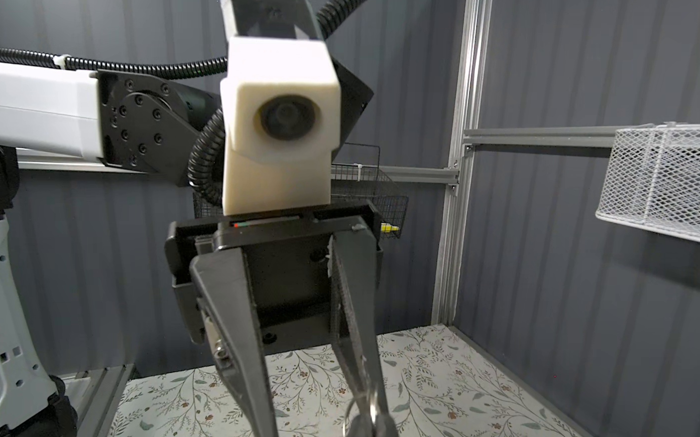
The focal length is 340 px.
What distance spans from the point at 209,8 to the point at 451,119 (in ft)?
1.776

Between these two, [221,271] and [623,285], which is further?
[623,285]

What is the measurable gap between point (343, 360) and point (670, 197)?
418 mm

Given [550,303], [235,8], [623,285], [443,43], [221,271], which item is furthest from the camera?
[443,43]

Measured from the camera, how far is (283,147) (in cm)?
11.9

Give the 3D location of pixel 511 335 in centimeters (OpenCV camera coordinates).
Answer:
(36.5, 24.8, 72.2)

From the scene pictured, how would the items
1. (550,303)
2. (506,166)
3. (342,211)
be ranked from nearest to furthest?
(342,211), (550,303), (506,166)

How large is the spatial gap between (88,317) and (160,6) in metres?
0.539

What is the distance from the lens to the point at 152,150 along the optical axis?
235mm

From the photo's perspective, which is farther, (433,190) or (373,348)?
(433,190)

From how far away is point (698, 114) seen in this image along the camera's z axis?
1.363 ft

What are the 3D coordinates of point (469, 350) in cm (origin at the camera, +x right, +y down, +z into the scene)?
(28.1, 29.2, 75.7)

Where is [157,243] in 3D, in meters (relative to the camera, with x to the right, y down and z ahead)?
(-0.365, 0.047, 0.678)

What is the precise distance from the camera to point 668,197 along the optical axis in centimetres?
35.5

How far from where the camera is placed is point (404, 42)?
75.8 cm

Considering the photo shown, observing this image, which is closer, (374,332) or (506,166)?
(374,332)

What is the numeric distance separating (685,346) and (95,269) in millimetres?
961

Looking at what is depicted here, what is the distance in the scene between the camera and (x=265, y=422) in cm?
10.8

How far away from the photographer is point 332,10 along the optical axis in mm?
156

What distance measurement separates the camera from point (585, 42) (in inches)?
22.16

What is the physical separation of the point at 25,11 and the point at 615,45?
903 millimetres

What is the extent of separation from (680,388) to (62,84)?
0.752 meters

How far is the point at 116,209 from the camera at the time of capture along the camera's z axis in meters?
0.651
